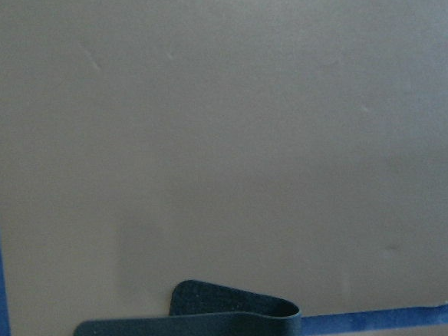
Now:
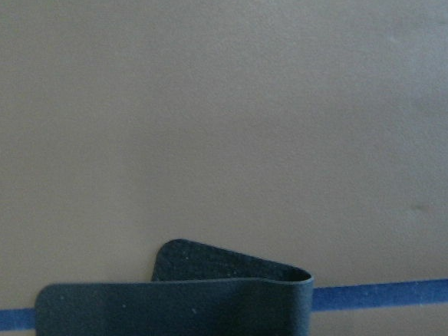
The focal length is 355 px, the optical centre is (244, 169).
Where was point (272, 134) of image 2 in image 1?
[268, 189]
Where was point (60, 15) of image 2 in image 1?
[87, 92]
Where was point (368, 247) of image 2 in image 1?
[351, 282]
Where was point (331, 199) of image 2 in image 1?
[319, 243]
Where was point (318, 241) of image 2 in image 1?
[310, 278]
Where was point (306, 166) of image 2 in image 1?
[297, 215]
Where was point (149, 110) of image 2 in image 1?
[165, 171]
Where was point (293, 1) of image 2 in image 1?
[281, 78]
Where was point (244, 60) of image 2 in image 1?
[242, 128]
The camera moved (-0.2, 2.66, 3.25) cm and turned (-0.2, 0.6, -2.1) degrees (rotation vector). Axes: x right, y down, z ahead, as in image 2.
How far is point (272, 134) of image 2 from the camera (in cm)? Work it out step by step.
In image 1: (268, 189)
Lens distortion: small
Corrected for the turn = (268, 189) rotated by (0.2, -0.6, 2.1) degrees = (264, 189)
Shift in y = 189 - 134 = 55 px
Pixels from centre = 189 - 169 = 20 px
Depth = (focal length * move down - pixels from centre * move ahead) / shift = (355 * 2.66 - 20 * 3.25) / 55 = (944.3 - 65) / 55 = 879.3 / 55 = 16.0 cm
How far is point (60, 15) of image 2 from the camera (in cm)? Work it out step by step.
In image 1: (87, 92)
Lens distortion: small
Corrected for the turn = (87, 92) rotated by (0.2, -0.6, 2.1) degrees = (85, 85)
Shift in y = 85 - 15 = 70 px
Pixels from centre = 85 - 169 = -84 px
Depth = (focal length * move down - pixels from centre * move ahead) / shift = (355 * 2.66 - (-84) * 3.25) / 70 = (944.3 - (-273)) / 70 = 1217.3 / 70 = 17.4 cm
